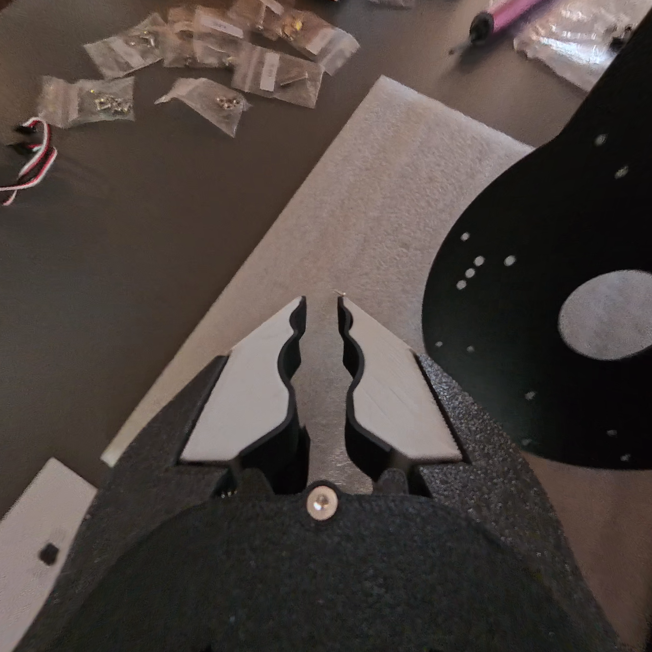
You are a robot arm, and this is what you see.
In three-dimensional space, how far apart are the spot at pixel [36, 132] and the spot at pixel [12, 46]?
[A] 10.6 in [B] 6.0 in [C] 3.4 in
[C]
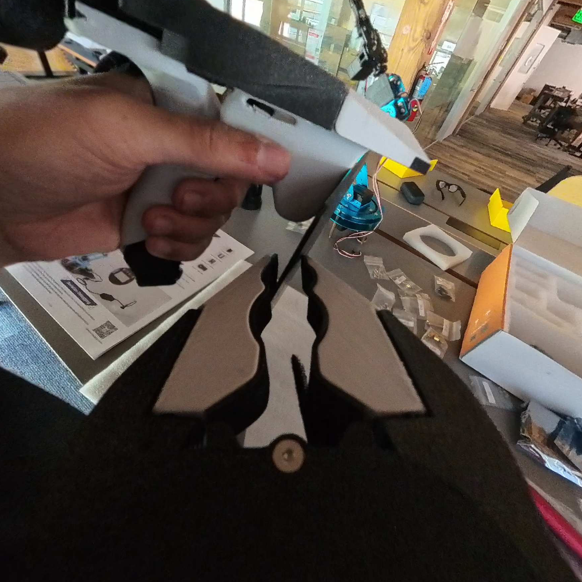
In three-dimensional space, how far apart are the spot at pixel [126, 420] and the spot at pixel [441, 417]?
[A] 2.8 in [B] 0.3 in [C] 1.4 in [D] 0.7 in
[A]
